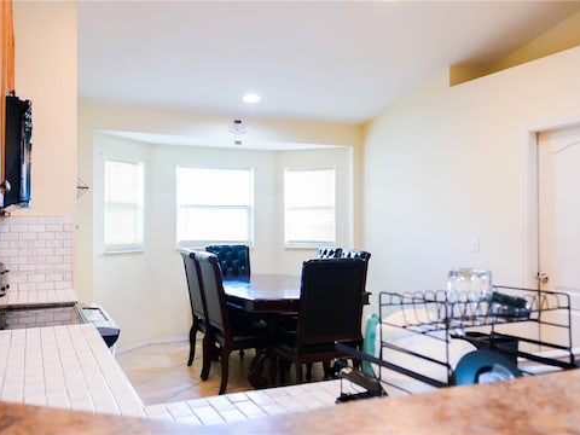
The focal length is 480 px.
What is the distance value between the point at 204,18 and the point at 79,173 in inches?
73.8

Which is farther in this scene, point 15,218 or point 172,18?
point 172,18

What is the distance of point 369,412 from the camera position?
0.47 metres

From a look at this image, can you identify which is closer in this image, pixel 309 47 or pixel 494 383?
pixel 494 383

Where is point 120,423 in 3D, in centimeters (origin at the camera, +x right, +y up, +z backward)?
(-16, -19, -45)

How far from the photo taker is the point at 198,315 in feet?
14.0

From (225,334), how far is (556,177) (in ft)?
8.28

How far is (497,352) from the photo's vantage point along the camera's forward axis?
553mm

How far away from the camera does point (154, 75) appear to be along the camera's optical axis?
3869 millimetres

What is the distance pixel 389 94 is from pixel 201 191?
93.5 inches

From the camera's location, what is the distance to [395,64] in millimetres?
3919

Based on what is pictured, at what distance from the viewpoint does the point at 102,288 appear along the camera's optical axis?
4629 millimetres

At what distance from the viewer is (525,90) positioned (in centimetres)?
331

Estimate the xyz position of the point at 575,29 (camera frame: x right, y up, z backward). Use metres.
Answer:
(2.04, 1.34, -3.42)

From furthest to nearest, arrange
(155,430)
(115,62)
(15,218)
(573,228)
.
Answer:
1. (115,62)
2. (573,228)
3. (15,218)
4. (155,430)

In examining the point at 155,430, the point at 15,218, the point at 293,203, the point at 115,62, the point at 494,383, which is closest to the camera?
the point at 155,430

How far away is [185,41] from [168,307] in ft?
9.74

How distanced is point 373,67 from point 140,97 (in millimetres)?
2035

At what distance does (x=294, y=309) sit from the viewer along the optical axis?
336 centimetres

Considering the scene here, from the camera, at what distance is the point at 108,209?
4.73 metres

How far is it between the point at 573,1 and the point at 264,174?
3.49m

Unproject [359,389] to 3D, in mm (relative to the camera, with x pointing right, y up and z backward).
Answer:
(112, -277, -775)
